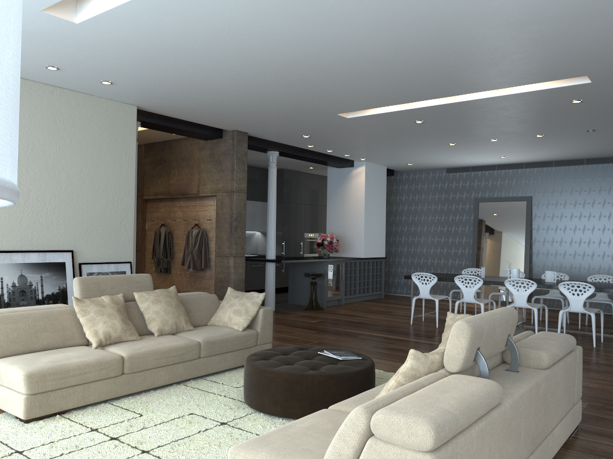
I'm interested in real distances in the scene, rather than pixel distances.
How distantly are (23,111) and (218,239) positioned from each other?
11.4ft

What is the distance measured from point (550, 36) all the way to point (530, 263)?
7.54 m

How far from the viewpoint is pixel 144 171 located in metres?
9.66

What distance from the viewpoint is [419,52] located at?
186 inches

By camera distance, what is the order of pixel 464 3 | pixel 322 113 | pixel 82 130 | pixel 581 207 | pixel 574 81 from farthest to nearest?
pixel 581 207 → pixel 322 113 → pixel 82 130 → pixel 574 81 → pixel 464 3

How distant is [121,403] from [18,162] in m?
3.09

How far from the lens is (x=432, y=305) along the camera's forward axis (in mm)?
10848

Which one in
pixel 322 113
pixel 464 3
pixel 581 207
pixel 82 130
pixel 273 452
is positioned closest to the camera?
pixel 273 452

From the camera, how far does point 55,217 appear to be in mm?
6011

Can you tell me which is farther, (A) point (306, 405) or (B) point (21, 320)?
(B) point (21, 320)

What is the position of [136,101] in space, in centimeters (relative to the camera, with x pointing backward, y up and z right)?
(-664, 160, -212)

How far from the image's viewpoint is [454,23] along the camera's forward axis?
13.3 ft

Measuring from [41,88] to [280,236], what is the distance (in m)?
7.42

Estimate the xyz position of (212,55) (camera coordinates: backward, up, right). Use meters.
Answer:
(-4.90, 1.60, -0.87)

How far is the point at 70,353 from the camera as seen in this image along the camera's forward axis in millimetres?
4145

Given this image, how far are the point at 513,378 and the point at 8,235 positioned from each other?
5.13m

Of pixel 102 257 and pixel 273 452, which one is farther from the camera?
pixel 102 257

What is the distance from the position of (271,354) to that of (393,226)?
352 inches

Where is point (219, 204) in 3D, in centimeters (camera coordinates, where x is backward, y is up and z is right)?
(-843, 40, -137)

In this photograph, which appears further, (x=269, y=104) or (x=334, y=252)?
(x=334, y=252)

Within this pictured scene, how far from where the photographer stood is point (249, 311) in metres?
5.47

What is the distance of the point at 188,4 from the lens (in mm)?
3822

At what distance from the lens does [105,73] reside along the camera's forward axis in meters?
5.49
